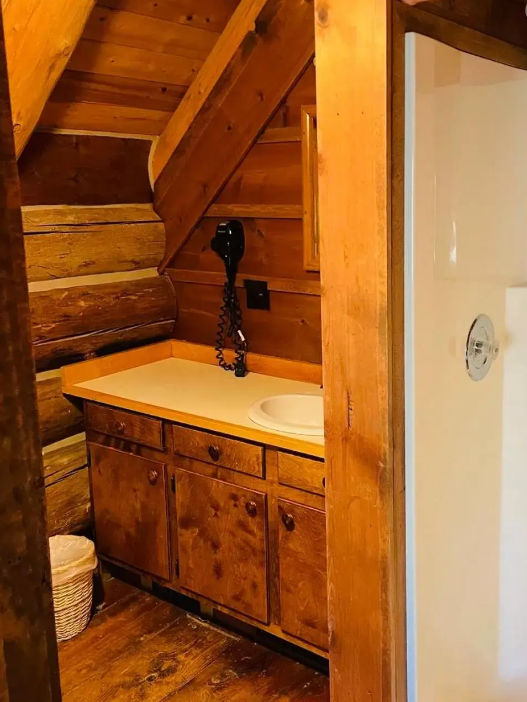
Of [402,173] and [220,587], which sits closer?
[402,173]

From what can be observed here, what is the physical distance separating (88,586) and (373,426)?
4.81 ft

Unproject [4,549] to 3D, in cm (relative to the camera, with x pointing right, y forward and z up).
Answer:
(-28, 84, -21)

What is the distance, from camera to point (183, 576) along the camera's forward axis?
8.51ft

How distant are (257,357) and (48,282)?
2.63 feet

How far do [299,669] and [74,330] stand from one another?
1.42 metres

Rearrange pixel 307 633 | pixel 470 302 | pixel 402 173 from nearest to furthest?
pixel 402 173, pixel 470 302, pixel 307 633

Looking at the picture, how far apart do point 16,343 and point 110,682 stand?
6.20 feet

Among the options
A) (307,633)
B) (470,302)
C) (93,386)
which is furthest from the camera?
(93,386)

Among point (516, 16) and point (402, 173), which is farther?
point (516, 16)

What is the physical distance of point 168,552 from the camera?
2.62 m

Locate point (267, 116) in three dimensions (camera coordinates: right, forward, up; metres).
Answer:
(0.01, 2.57, 0.81)

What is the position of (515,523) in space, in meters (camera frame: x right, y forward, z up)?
(0.68, 2.04, -0.47)

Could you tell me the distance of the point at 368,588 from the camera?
64.5 inches

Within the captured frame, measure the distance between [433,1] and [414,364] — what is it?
0.75 m

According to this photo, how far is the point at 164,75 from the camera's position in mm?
2580

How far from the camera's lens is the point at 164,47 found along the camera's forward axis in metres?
2.45

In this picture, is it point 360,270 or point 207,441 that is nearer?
point 360,270

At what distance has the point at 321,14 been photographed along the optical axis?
1.46 meters

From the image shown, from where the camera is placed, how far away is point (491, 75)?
170 cm

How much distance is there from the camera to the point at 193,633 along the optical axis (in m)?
2.61

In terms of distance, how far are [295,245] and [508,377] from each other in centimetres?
97

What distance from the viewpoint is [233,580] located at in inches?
95.9
